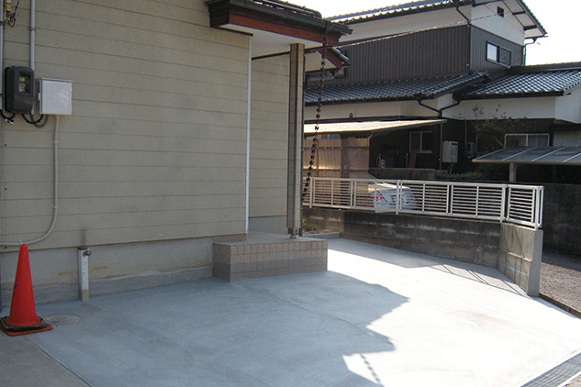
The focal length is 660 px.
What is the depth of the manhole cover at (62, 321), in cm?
562.9
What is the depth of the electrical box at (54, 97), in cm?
594.3
